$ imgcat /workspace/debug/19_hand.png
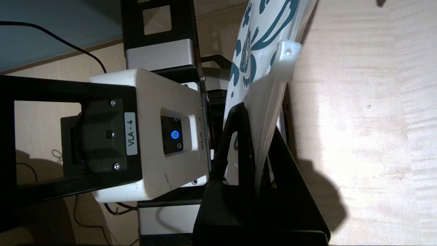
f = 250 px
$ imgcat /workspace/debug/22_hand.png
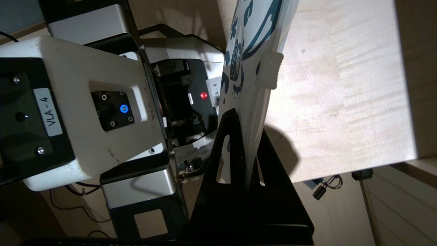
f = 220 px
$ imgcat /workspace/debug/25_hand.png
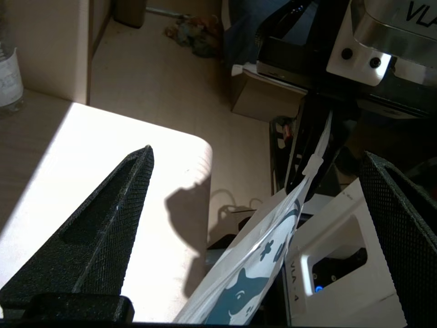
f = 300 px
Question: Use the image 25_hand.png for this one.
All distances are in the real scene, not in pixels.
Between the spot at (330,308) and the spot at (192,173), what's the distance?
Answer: 25.2 centimetres

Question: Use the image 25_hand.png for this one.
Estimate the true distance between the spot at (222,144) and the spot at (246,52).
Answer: 49.2 centimetres

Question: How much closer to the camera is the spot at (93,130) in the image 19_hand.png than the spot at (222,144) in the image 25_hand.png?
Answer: 139.2 centimetres

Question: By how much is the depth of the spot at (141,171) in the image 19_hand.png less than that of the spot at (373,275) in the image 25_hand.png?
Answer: 6.4 centimetres

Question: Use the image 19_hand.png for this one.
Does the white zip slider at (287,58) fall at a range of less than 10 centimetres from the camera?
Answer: Yes

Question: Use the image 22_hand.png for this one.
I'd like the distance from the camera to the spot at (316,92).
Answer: 29.7 centimetres

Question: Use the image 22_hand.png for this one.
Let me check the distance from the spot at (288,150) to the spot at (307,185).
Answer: 100.9 centimetres

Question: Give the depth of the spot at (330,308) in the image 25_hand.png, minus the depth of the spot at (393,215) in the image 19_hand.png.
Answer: 7.1 centimetres

